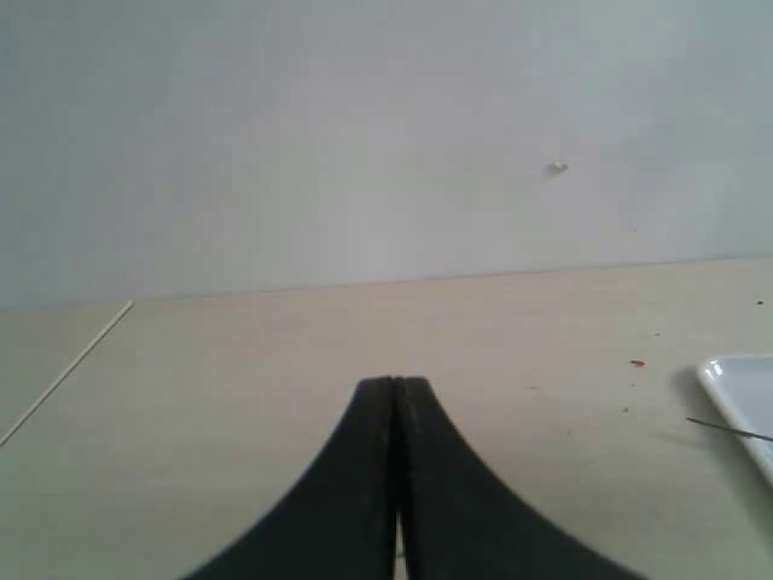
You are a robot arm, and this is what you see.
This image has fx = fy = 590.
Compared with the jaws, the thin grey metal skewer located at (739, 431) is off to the right.
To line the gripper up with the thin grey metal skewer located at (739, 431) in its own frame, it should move 244 mm to the right and 183 mm down.
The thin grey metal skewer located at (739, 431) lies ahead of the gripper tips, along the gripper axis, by 247 mm.
